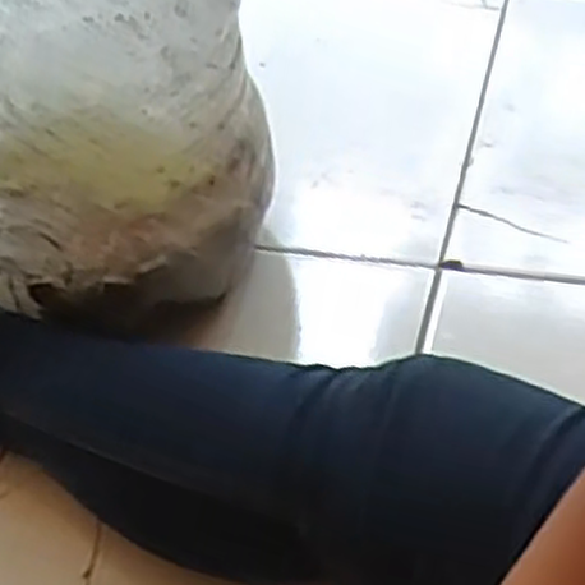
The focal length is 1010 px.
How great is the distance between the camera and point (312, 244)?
143.8cm

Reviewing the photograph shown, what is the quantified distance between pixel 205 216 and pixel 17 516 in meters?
0.223

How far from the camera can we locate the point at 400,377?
50.3 centimetres

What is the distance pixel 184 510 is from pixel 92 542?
0.358ft

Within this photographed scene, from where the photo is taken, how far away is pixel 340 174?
134.5cm

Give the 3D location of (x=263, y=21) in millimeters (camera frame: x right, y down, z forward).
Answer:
(-31, -309, 1155)

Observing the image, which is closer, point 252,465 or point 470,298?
point 252,465

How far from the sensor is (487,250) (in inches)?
29.68

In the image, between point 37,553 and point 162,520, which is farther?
point 37,553

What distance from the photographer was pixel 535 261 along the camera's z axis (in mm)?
737

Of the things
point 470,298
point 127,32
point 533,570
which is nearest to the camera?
point 533,570

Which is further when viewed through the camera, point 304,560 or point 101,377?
point 101,377

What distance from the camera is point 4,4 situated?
52.5 cm

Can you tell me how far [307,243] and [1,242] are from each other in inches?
32.19

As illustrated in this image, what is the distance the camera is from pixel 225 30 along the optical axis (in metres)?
0.620

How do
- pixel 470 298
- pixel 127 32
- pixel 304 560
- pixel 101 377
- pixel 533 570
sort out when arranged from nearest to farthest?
pixel 533 570 < pixel 304 560 < pixel 127 32 < pixel 101 377 < pixel 470 298

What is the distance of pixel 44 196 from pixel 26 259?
0.053 metres

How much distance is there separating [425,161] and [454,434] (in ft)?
2.767

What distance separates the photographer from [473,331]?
79.6 centimetres

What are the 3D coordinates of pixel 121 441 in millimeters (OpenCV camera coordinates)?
(-93, 82, 574)

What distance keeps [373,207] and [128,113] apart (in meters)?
0.818

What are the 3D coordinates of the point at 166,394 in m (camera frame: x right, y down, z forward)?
(-0.071, 0.058, 0.592)

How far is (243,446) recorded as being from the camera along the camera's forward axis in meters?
0.541
